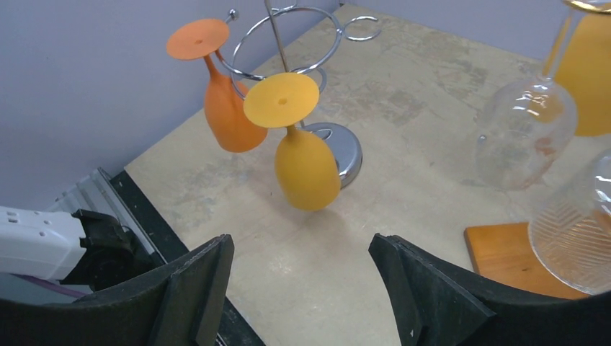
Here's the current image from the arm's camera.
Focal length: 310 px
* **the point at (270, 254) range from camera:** 47 centimeters.
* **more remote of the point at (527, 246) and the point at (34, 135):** The point at (34, 135).
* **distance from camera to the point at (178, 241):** 52 centimeters.
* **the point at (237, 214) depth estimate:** 53 centimeters.
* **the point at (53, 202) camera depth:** 61 centimeters.
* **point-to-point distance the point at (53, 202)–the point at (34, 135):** 15 centimeters.
